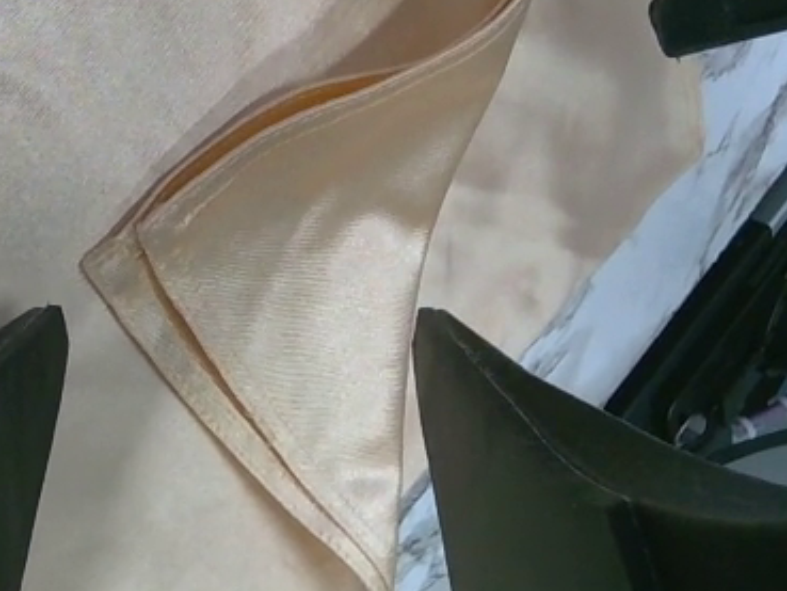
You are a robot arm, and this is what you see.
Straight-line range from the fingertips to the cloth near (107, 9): 6.5 cm.
